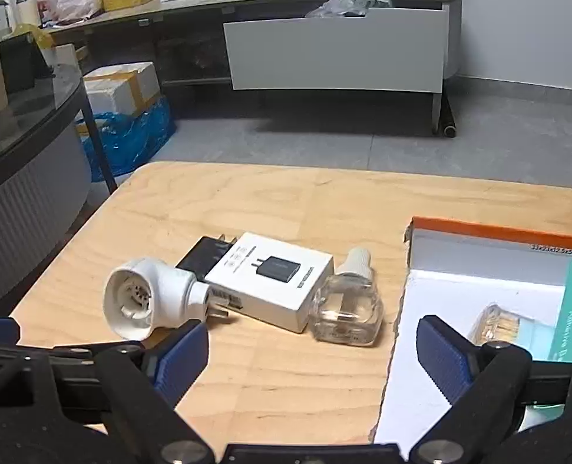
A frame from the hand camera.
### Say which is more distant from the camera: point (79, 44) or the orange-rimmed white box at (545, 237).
point (79, 44)

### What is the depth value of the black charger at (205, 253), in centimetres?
about 33.2 centimetres

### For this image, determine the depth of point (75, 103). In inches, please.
about 24.1 inches

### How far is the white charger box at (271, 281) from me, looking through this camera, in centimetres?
about 29.4 centimetres

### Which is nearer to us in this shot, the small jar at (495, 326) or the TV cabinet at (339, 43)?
the small jar

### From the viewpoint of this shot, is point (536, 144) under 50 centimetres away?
no

